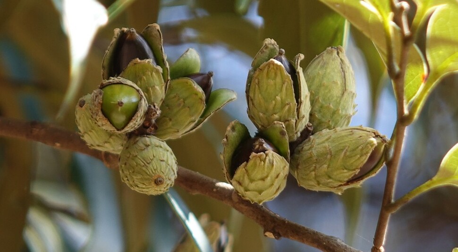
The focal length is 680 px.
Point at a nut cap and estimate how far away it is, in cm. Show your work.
Location: (338, 158)
Endpoints: (291, 172), (385, 144)
Apparent size = √((385 - 291)² + (172 - 144)²) = 98 px
True size ≈ 1.7 cm
Depth = focal length × true size / apparent size = 680 × 1.7 / 98 = 11.8 cm
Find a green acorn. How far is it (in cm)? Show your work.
Location: (277, 90)
Endpoints: (265, 39), (290, 140)
Apparent size = √((290 - 265)² + (140 - 39)²) = 104 px
True size ≈ 1.8 cm
Depth = focal length × true size / apparent size = 680 × 1.8 / 104 = 11.8 cm
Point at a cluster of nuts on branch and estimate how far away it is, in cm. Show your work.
Location: (146, 107)
Endpoints: (131, 188), (158, 26)
Apparent size = √((158 - 131)² + (188 - 26)²) = 164 px
True size ≈ 3.0 cm
Depth = focal length × true size / apparent size = 680 × 3.0 / 164 = 12.4 cm
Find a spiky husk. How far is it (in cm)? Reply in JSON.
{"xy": [261, 177], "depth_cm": 11.1}
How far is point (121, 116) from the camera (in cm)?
11.5
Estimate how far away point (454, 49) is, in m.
0.12
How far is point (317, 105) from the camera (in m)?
0.13
